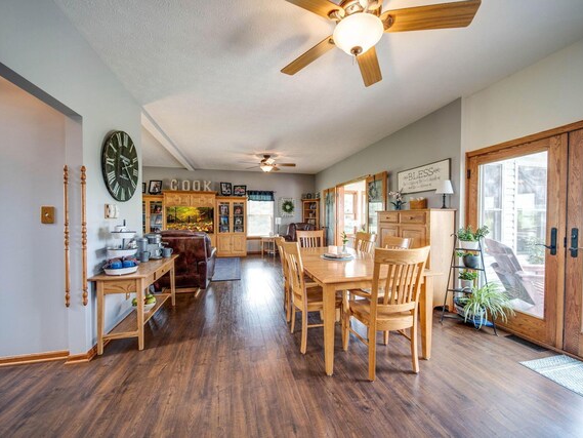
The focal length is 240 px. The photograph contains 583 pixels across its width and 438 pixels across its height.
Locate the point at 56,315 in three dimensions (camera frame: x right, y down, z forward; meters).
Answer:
(-1.96, 0.81, 2.04)

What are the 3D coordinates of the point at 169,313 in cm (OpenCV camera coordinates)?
(-154, 119, 306)

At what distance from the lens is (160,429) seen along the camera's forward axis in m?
1.38

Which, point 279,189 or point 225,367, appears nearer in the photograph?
point 225,367

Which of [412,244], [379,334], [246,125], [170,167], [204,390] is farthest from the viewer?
[170,167]

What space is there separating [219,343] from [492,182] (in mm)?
3461

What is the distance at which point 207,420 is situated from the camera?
4.74 ft

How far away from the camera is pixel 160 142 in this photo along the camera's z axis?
433cm

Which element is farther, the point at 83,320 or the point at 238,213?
the point at 238,213

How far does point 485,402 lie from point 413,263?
0.98 m

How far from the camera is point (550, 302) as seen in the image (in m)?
2.23

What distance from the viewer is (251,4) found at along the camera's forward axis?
1664 mm

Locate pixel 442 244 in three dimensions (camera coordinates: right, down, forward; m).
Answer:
(1.89, 0.32, 3.03)

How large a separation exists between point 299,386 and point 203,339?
1.16 metres

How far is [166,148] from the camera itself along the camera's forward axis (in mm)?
4765

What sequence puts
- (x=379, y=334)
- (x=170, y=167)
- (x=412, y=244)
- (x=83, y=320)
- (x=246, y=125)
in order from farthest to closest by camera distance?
(x=170, y=167), (x=246, y=125), (x=412, y=244), (x=379, y=334), (x=83, y=320)

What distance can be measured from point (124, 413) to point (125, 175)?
7.05 ft

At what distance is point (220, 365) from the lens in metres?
1.97

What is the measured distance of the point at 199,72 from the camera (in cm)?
246

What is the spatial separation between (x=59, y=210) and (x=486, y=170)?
4331 mm

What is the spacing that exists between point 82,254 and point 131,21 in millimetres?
1861

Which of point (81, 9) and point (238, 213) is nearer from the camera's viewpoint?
point (81, 9)

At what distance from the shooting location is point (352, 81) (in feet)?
8.57
